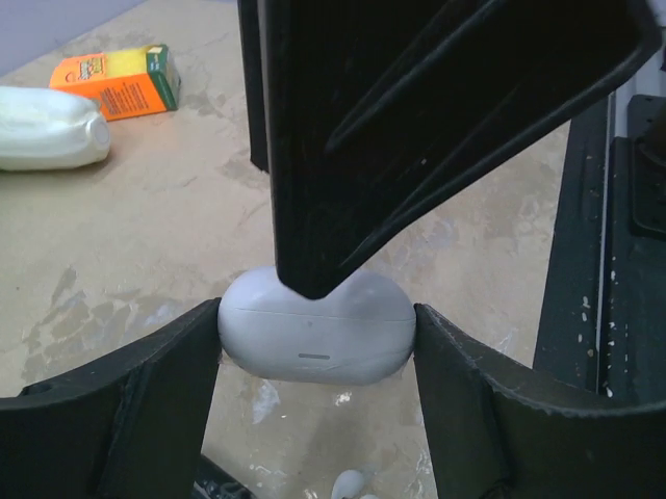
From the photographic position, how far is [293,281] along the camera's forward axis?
0.091m

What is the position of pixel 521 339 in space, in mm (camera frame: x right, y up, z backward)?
(116, -55, -257)

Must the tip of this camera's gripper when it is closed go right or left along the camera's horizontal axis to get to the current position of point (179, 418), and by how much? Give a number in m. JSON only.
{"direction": "left", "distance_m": 0.034}

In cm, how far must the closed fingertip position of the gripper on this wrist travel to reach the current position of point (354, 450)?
11.1

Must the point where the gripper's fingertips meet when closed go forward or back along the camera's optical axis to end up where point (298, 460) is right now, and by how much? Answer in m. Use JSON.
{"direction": "forward", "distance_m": 0.070}

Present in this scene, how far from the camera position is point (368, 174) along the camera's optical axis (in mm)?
79

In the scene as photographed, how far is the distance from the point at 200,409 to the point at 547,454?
10.0cm

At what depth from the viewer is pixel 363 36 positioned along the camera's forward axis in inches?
2.57

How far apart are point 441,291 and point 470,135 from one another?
0.218 m

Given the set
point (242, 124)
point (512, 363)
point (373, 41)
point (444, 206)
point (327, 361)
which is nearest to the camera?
point (373, 41)

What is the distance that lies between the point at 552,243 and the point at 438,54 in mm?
283

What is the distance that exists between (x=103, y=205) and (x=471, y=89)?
374 millimetres

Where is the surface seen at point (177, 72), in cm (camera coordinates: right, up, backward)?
(-19.9, 22.2, -49.4)

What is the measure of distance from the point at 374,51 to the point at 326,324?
8.3 cm

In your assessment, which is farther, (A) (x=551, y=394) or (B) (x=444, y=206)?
(B) (x=444, y=206)

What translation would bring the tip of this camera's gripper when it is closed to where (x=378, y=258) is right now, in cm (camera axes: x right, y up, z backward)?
(3.7, 2.0, -15.7)

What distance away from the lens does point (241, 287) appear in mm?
135

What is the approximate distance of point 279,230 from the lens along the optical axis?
3.27 inches

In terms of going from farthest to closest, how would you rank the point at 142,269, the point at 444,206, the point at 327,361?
the point at 444,206 → the point at 142,269 → the point at 327,361

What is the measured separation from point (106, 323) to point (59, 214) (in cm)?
14.2

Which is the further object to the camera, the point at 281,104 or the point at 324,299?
the point at 324,299

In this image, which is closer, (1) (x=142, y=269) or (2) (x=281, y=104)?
(2) (x=281, y=104)

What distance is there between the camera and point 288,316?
0.420 feet

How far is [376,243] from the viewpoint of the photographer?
8.8 cm

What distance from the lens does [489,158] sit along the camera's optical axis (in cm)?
7.5

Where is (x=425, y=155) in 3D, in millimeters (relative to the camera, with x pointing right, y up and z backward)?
(17, 19, -79)

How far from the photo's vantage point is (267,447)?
0.223m
